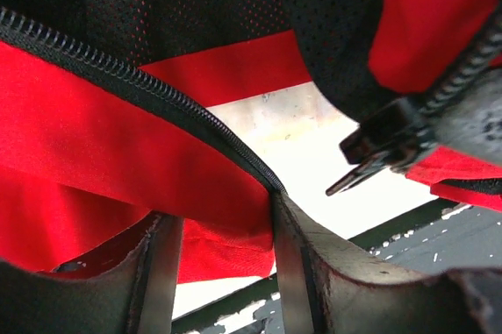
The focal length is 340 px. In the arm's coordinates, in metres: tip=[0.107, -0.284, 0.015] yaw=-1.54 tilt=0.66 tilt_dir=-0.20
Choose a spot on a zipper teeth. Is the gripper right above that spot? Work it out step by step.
Zipper teeth: pixel (485, 47)
Going straight down, the gripper lands at: (227, 201)
Offset right in the image ≈ 0.031 m
Offset up in the image ≈ 0.057 m
Image right, in the arm's axes = (cos(yaw), sin(yaw)) = (cos(-1.54), sin(-1.54)) = (0.031, -1.000)
Image up, in the arm's axes = (-sin(yaw), cos(yaw)) = (1.000, 0.031)
Move = offset right × image right + offset up × image up = 0.031 × (0.031, -1.000) + 0.057 × (1.000, 0.031) = (0.058, -0.029) m
Target = tip + move = (0.107, -0.284) + (0.058, -0.029) = (0.165, -0.313) m
Distance to move = √(0.058² + (-0.029)²) = 0.065 m
Lined up (within 0.02 m)? 0.065 ≥ 0.02, so no
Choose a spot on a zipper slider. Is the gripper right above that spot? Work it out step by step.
Zipper slider: pixel (395, 137)
Going straight down, the gripper lands at: (227, 201)
Offset right in the image ≈ 0.028 m
Offset up in the image ≈ 0.039 m
Image right, in the arm's axes = (cos(yaw), sin(yaw)) = (cos(-1.54), sin(-1.54)) = (0.031, -1.000)
Image up, in the arm's axes = (-sin(yaw), cos(yaw)) = (1.000, 0.031)
Move = offset right × image right + offset up × image up = 0.028 × (0.031, -1.000) + 0.039 × (1.000, 0.031) = (0.040, -0.027) m
Target = tip + move = (0.107, -0.284) + (0.040, -0.027) = (0.147, -0.311) m
Distance to move = √(0.040² + (-0.027)²) = 0.048 m
Lined up (within 0.02 m)? 0.048 ≥ 0.02, so no
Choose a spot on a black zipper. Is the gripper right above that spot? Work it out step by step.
Black zipper: pixel (107, 71)
Going straight down, the gripper lands at: (227, 201)
Offset right in the image ≈ -0.036 m
Offset up in the image ≈ 0.055 m
Image right, in the arm's axes = (cos(yaw), sin(yaw)) = (cos(-1.54), sin(-1.54)) = (0.031, -1.000)
Image up, in the arm's axes = (-sin(yaw), cos(yaw)) = (1.000, 0.031)
Move = offset right × image right + offset up × image up = -0.036 × (0.031, -1.000) + 0.055 × (1.000, 0.031) = (0.054, 0.038) m
Target = tip + move = (0.107, -0.284) + (0.054, 0.038) = (0.161, -0.246) m
Distance to move = √(0.054² + 0.038²) = 0.066 m
Lined up (within 0.02 m)? 0.066 ≥ 0.02, so no
